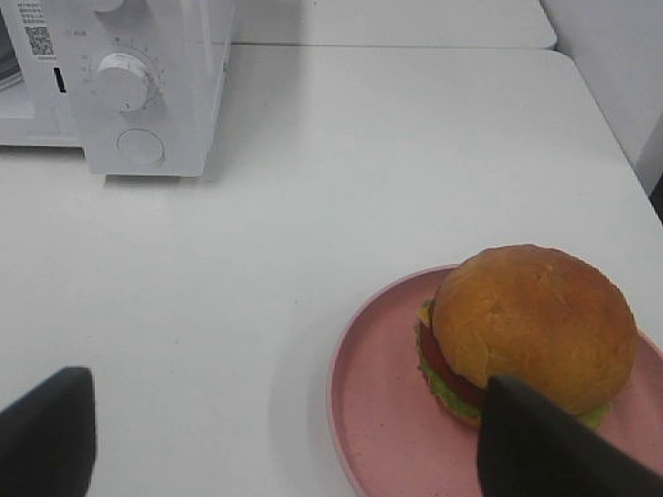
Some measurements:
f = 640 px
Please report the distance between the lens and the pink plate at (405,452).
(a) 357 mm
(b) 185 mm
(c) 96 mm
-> a
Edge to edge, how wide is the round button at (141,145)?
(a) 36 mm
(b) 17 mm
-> a
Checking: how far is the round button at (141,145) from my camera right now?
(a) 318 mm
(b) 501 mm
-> b
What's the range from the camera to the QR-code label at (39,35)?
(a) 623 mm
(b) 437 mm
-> b
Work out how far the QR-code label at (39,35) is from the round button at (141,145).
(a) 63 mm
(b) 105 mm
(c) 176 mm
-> b
